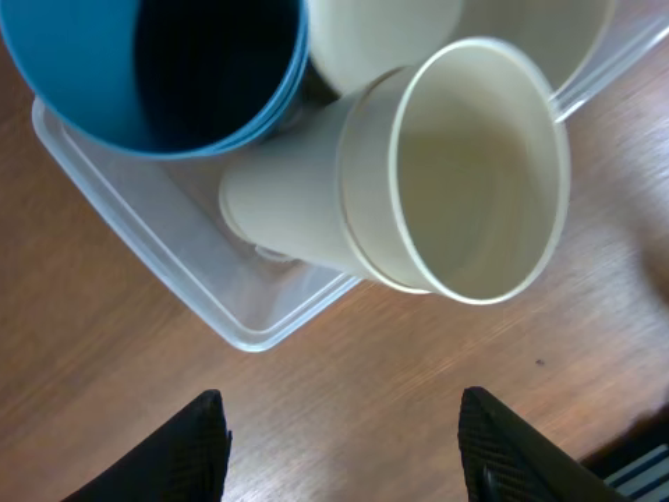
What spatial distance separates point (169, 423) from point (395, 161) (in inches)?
3.62

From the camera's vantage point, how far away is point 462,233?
19.2 centimetres

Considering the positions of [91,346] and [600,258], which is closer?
[600,258]

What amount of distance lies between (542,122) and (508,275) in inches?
2.37

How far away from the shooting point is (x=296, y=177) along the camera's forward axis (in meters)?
0.192

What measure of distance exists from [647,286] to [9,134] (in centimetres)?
50.7

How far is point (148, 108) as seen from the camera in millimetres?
203

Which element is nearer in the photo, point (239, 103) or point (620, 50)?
point (620, 50)

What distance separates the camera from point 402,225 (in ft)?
0.445

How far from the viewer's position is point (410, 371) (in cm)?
37.3

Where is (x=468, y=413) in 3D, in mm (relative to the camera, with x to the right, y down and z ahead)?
(27, 32, 89)

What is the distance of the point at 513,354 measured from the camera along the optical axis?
14.45 inches

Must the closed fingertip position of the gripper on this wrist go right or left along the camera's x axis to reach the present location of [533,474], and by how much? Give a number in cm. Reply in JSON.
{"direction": "right", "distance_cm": 2.5}

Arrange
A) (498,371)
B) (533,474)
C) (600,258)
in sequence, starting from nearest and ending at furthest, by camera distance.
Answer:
(533,474) → (600,258) → (498,371)

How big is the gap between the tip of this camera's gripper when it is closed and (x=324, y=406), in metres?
0.303

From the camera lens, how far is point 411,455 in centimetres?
39.0

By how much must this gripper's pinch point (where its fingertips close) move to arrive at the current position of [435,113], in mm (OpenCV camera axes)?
(40, -91, 93)

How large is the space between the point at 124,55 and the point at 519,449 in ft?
0.703

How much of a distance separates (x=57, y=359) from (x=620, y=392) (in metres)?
0.473

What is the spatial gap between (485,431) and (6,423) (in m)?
0.458

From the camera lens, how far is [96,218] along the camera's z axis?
0.354 metres

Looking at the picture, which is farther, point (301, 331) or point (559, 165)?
point (301, 331)

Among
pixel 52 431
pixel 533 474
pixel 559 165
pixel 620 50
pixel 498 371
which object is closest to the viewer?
pixel 533 474

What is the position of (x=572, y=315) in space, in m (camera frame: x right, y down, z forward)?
(0.192, 0.052, 0.358)

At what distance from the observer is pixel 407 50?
1.002ft

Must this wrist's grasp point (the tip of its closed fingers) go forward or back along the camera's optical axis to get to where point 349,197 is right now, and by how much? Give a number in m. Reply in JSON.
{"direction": "forward", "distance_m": 0.060}

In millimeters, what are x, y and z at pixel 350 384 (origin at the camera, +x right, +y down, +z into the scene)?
(14, 111, 377)
